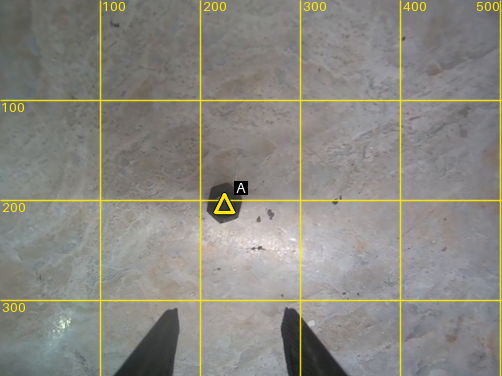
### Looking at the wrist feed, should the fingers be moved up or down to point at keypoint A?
up

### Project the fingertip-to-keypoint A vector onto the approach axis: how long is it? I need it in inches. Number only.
2.3

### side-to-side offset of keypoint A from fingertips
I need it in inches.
0.1 to the left

